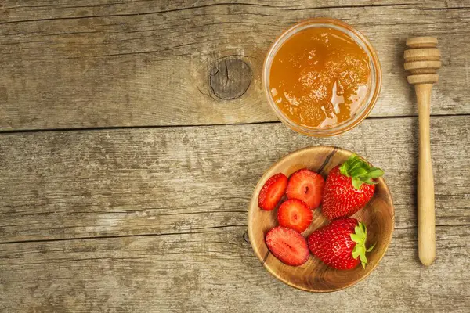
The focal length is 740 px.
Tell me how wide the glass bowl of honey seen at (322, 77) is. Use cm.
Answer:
approximately 8.0 cm
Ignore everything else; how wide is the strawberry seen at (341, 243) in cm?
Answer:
approximately 3.5 cm
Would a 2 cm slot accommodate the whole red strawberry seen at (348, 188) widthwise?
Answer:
nope
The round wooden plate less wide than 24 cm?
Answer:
yep
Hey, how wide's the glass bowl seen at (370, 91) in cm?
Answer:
approximately 8.1 cm
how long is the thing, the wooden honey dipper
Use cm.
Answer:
approximately 16.4 cm
